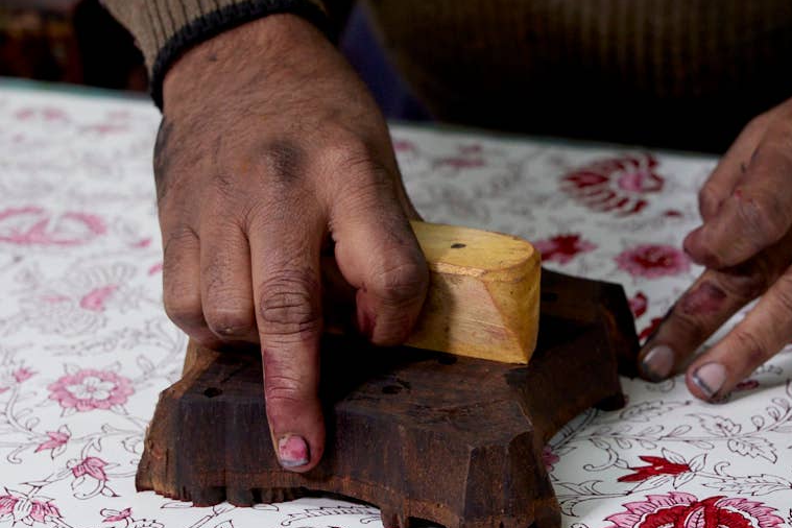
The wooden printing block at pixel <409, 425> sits 81.9 cm from the camera.
